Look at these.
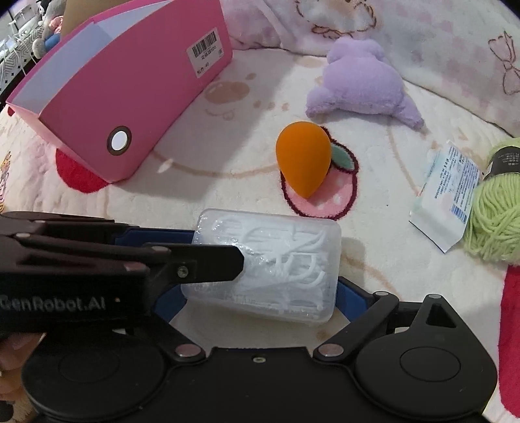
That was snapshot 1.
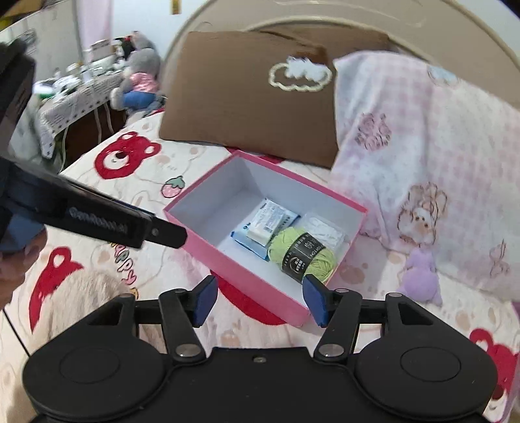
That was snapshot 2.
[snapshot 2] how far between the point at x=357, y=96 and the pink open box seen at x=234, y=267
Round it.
~38 centimeters
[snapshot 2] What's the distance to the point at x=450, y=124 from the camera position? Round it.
Close to 30 centimeters.
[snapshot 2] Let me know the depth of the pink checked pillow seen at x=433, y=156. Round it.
The depth is 34 centimeters.
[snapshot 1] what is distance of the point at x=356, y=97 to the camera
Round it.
16 centimeters or so.
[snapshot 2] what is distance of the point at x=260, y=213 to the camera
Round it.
It's roughly 45 centimeters from the lens.
